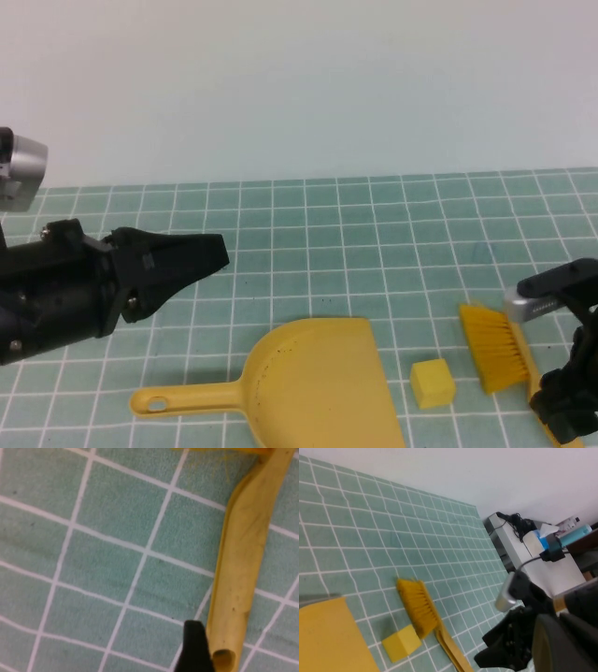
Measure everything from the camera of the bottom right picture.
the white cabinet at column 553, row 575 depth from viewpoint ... 133.8 centimeters.
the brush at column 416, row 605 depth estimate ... 48.1 centimeters.
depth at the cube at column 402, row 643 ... 38.8 centimeters.
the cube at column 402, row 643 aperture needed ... 4.7 centimeters.
